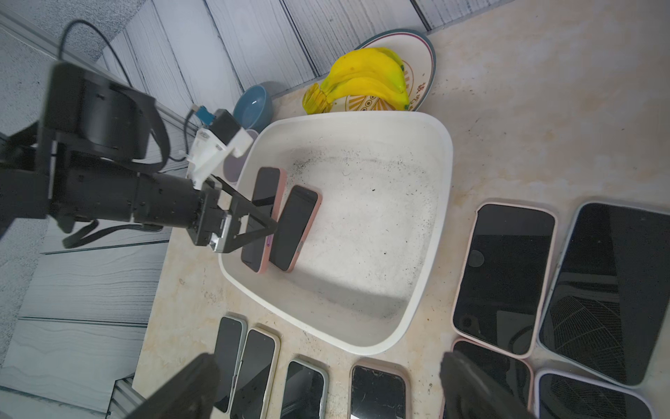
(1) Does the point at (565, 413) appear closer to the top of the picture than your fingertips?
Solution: no
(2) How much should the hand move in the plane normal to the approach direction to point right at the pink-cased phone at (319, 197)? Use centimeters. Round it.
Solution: 2 centimeters left; 6 centimeters down
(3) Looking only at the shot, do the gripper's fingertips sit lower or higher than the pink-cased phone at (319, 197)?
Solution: lower
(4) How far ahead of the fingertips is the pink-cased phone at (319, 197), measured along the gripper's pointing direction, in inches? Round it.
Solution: 13 inches
